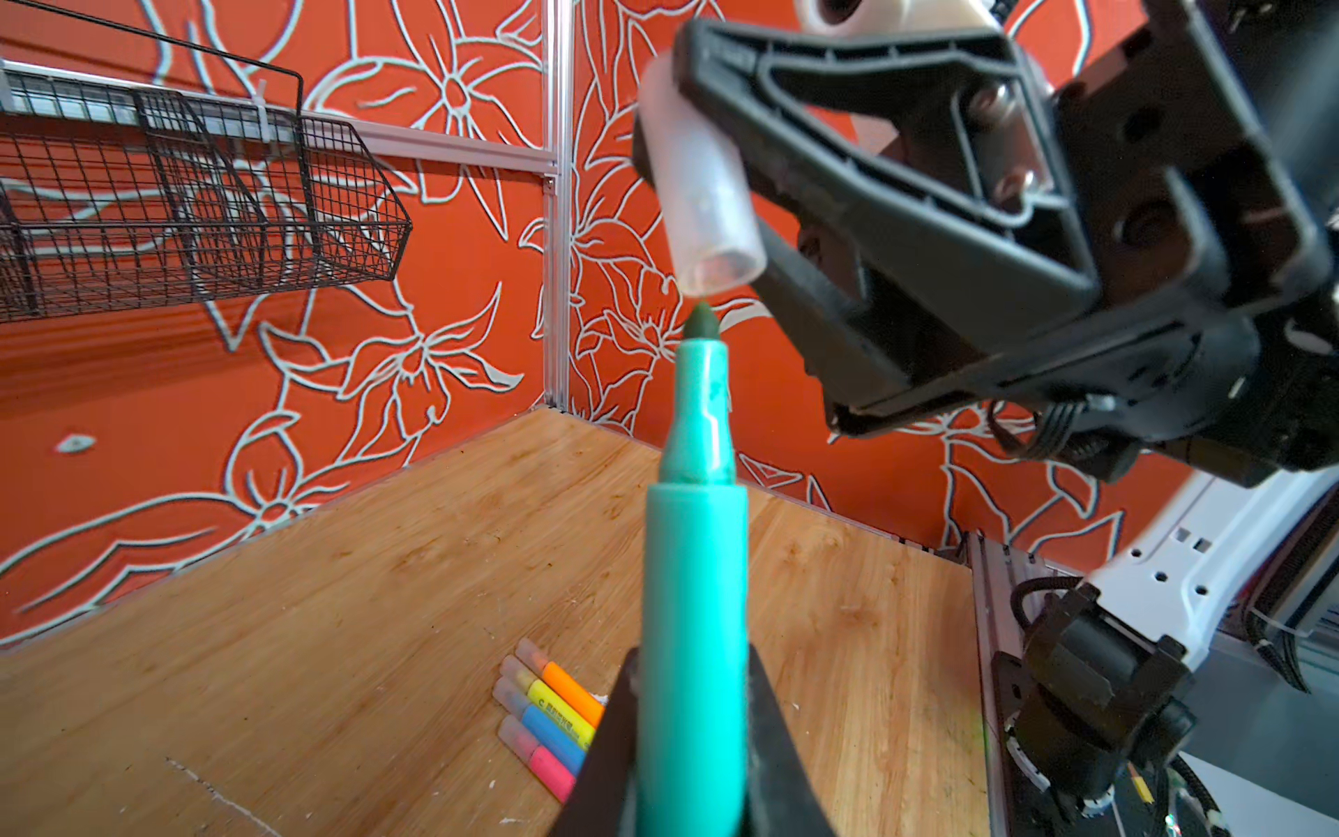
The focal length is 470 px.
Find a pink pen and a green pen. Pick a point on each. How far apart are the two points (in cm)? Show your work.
Pink pen: pixel (541, 762), depth ≈ 33.5 cm
Green pen: pixel (694, 573), depth ≈ 6.0 cm
Difference across the image ≈ 24.3 cm
Depth difference = 33.5 - 6.0 = 27.5 cm
Distance = √(difference across the image² + depth difference²) = √(24.3² + 27.5²) = 36.7 cm
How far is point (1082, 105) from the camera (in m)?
0.100
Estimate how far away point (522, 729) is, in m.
0.355
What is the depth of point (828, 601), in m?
0.514
